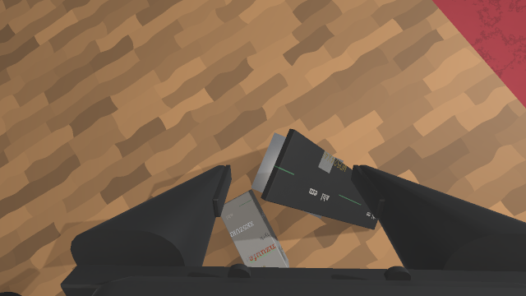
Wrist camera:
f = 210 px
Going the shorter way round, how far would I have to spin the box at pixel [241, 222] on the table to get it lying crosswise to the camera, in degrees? 62°
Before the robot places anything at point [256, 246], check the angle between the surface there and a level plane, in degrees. 0°
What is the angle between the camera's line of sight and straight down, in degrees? 7°
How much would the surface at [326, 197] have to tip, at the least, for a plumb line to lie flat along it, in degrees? 43°
